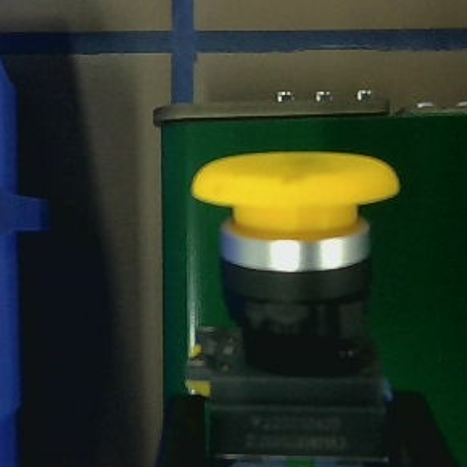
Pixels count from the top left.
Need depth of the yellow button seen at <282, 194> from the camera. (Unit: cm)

14.1 centimeters.

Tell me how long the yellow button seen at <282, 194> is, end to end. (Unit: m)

0.040 meters.

